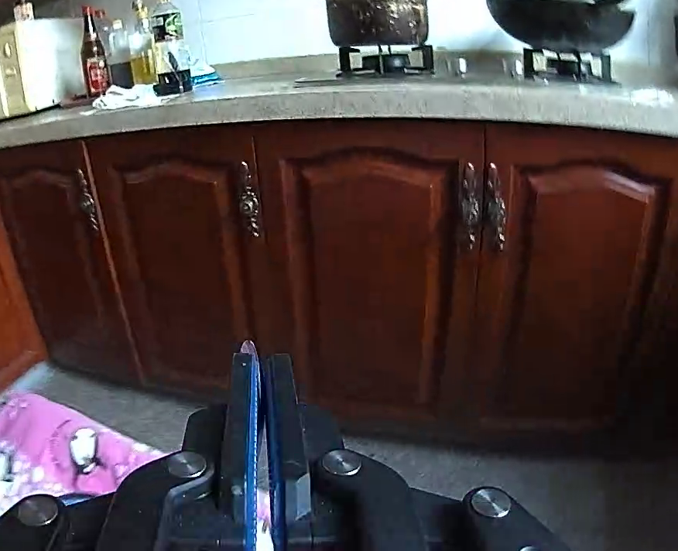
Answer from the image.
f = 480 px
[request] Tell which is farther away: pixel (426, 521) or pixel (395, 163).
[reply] The more distant is pixel (395, 163).
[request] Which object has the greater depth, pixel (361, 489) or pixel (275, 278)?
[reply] I'd go with pixel (275, 278).
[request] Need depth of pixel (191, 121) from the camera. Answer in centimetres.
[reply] The depth is 80.2cm.
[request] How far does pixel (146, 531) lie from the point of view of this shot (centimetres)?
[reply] Close to 6.0cm.
